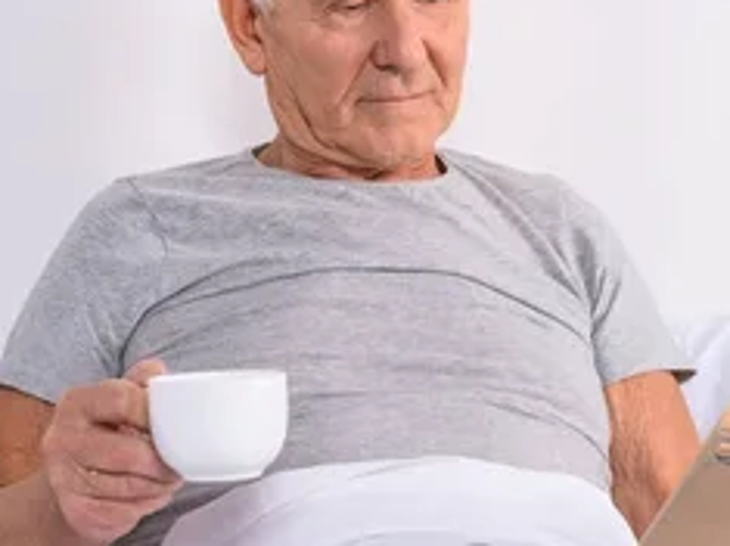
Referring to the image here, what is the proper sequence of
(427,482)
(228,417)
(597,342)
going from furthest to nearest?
(597,342) → (427,482) → (228,417)

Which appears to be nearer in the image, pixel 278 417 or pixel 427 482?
pixel 278 417

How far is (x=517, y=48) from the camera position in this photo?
8.84 feet

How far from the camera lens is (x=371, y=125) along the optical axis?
2.20 meters

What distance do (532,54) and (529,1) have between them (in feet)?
0.19

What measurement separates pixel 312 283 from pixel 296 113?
8.4 inches

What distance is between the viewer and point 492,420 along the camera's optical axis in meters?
2.05

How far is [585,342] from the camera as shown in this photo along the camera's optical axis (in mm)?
2217

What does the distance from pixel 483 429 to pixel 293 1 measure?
0.46 metres

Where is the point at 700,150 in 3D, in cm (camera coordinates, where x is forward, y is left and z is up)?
(275, -38, 14)

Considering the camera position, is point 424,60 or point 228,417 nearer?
point 228,417

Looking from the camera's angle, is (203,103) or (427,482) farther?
(203,103)

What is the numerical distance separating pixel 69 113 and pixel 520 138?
51 centimetres

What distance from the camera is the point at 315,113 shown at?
223cm

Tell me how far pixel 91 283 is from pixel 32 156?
1.43 feet

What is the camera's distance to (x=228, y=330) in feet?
6.88

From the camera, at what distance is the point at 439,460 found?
192cm

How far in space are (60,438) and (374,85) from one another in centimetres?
59

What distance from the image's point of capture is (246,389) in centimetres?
154

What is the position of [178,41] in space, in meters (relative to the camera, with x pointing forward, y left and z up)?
(2.57, 0.20, 0.25)

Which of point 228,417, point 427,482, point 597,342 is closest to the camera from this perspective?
point 228,417

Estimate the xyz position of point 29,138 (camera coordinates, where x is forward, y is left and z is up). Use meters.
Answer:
(2.52, 0.35, 0.14)

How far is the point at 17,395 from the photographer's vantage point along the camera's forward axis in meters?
2.07
